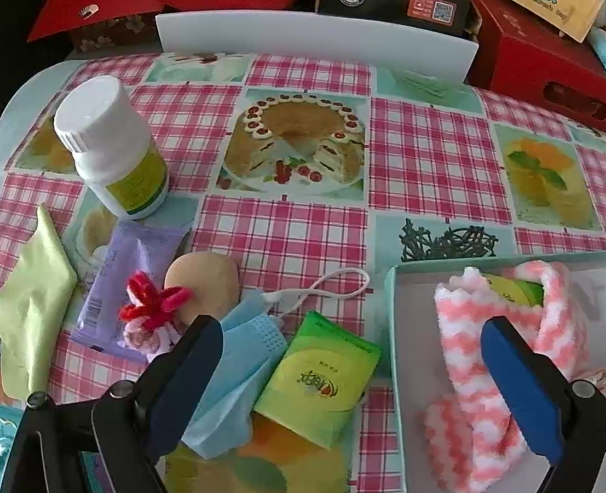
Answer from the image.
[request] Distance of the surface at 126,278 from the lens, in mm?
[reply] Roughly 205 mm.
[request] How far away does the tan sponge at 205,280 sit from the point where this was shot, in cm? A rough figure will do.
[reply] Roughly 20 cm.
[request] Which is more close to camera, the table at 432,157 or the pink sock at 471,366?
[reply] The pink sock.
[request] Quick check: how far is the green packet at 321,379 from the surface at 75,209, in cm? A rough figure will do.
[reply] Roughly 24 cm.
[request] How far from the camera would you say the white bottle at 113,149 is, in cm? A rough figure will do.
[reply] Roughly 17 cm.
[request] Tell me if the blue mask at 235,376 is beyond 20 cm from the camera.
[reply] No.
